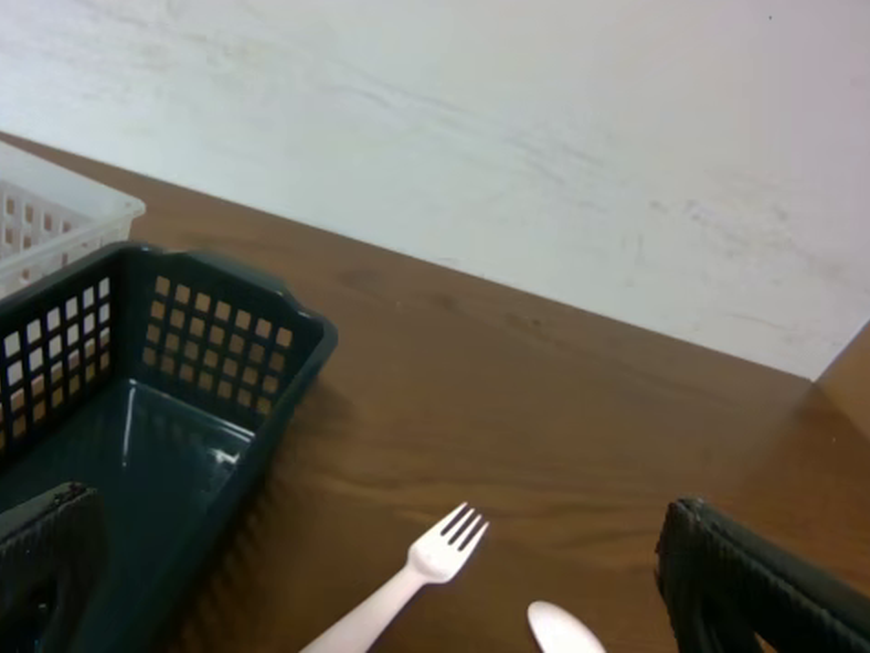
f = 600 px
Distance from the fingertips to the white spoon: 25 centimetres.
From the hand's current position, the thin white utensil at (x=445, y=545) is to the right.
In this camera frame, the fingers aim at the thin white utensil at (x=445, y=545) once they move down.
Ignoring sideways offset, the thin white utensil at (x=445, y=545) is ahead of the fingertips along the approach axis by 17 centimetres.
